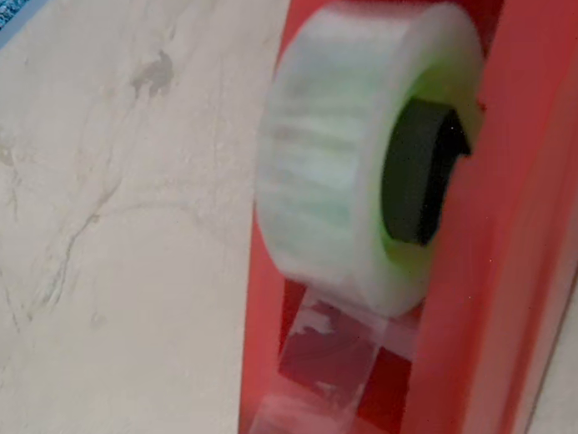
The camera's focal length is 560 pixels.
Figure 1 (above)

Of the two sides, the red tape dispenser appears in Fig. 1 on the right.
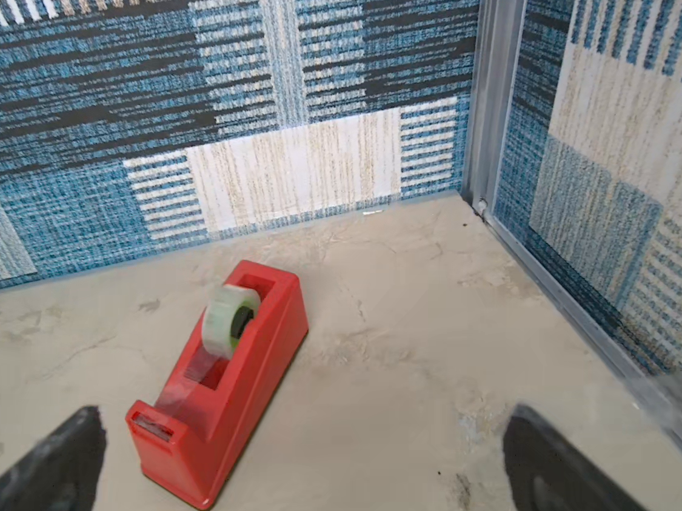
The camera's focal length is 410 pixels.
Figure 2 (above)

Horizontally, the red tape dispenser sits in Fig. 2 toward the left.
